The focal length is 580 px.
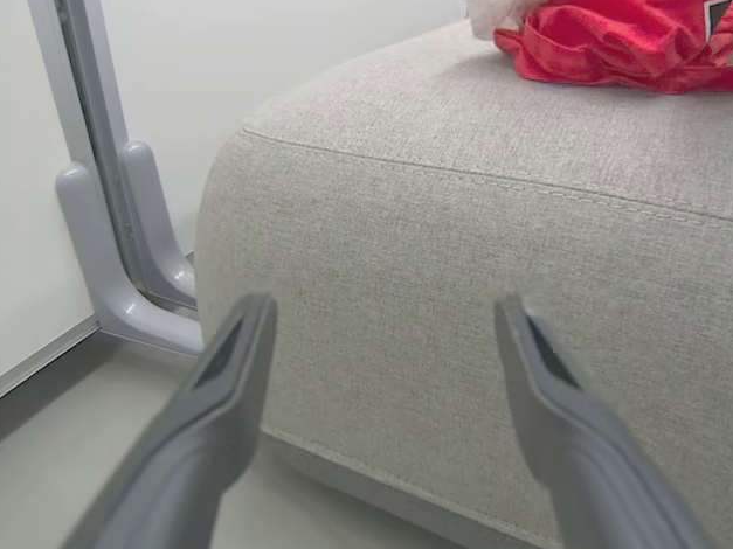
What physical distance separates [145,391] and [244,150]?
38.9 cm

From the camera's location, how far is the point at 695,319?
0.240 metres

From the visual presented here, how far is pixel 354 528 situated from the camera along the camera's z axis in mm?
491

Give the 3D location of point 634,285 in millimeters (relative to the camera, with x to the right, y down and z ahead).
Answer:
(122, 5, 250)

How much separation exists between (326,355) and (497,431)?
0.113 metres

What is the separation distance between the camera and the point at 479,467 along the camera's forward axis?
335mm

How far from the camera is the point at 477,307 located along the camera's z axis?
0.947 ft

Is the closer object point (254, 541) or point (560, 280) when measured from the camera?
point (560, 280)

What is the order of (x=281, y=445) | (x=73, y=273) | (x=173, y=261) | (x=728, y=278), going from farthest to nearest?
(x=173, y=261) → (x=73, y=273) → (x=281, y=445) → (x=728, y=278)

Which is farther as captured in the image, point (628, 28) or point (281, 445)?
point (281, 445)

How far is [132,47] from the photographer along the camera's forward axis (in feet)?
1.959

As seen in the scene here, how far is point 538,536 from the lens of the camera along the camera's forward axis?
0.341m

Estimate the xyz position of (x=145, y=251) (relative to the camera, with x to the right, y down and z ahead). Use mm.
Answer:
(-252, -26, 669)

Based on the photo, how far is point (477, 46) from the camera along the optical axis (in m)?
0.417

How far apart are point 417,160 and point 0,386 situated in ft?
1.572

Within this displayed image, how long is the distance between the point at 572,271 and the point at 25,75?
1.626 ft

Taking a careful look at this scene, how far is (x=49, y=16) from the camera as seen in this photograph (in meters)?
0.514

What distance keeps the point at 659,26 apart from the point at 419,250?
0.560 feet

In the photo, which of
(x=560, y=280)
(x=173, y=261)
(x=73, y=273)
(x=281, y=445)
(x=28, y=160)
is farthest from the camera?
(x=173, y=261)

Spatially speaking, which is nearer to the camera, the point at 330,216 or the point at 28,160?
the point at 330,216

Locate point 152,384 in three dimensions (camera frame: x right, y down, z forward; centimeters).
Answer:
(-24.0, 12.5, 65.8)

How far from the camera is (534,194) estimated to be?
0.899 feet

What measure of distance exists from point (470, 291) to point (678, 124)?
0.446 feet
